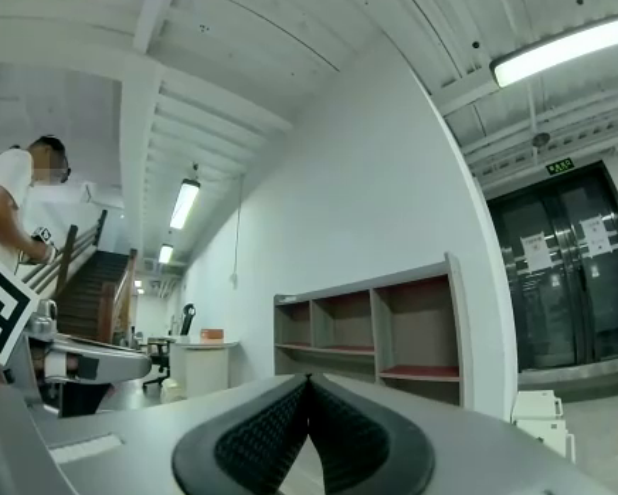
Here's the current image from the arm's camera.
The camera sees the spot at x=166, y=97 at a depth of 4.8 feet.
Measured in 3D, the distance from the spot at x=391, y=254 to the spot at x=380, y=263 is 0.2 feet.
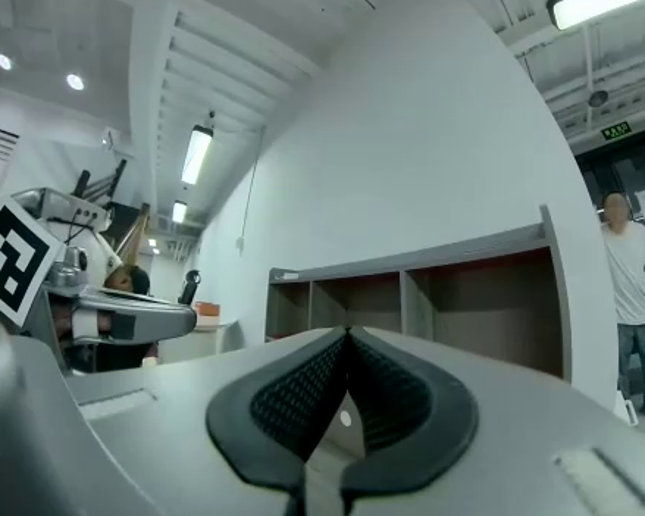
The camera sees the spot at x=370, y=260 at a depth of 2.0 feet.
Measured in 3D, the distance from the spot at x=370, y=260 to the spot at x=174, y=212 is 13.6 feet.
